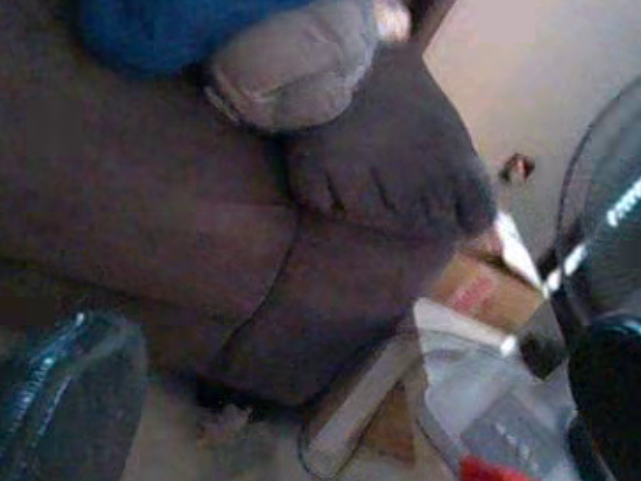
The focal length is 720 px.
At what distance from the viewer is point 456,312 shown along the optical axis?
42.76 inches

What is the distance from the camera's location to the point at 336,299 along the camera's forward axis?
37.85 inches

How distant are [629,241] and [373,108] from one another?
1.267 feet

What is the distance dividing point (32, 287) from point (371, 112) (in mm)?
482

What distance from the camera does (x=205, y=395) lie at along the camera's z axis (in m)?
1.098

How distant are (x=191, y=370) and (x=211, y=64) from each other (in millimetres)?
429

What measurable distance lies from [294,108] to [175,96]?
0.146 metres

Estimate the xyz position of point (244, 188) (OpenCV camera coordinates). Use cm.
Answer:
(-9.2, -6.2, 86.7)

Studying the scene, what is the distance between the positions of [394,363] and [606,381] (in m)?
0.914

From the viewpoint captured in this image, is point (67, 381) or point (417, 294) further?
point (417, 294)

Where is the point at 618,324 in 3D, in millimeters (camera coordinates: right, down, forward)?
(39, 11, 93)

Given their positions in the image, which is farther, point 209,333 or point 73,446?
point 209,333

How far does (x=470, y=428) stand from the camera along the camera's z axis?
787mm

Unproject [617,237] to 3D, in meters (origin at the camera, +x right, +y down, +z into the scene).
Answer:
(0.271, -0.002, 0.651)

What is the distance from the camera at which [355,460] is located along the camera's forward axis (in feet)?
3.878

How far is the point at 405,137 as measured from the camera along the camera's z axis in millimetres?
889

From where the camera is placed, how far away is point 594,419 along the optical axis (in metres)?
0.098

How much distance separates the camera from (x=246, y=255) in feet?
2.904

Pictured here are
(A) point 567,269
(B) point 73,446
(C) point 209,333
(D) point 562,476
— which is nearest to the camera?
(B) point 73,446

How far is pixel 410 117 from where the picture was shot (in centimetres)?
92.1

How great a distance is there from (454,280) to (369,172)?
0.297m

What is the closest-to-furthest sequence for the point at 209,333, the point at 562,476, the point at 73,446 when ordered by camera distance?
the point at 73,446 < the point at 562,476 < the point at 209,333

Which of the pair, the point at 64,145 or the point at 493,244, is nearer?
the point at 64,145
